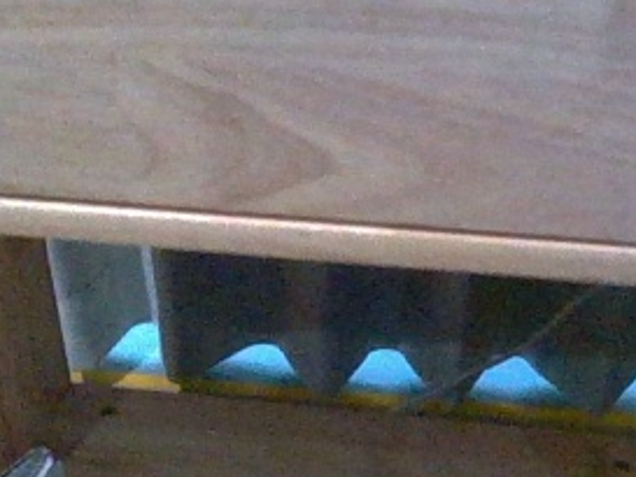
Where along the depth axis is the surface at x=560, y=124, counting from the camera? Measure in cm. 37 centimetres
Where along the depth axis is the surface at x=364, y=50, counting from the camera? Measure in cm. 37 centimetres
Where along the depth axis is the surface at x=133, y=26, counting from the camera? Measure in cm. 38 centimetres
Where along the depth axis is the surface at x=595, y=161, counting from the camera? Measure in cm. 38 centimetres
Where along the depth axis is the surface at x=38, y=417, counting from the camera? Measure in cm. 80 centimetres
Where along the depth axis is the surface at x=47, y=187, counting from the camera? Measure in cm. 43 centimetres
What's the as-the-crow-flies distance from the surface at x=133, y=26 to the surface at x=45, y=52? Measure in cm. 4 centimetres
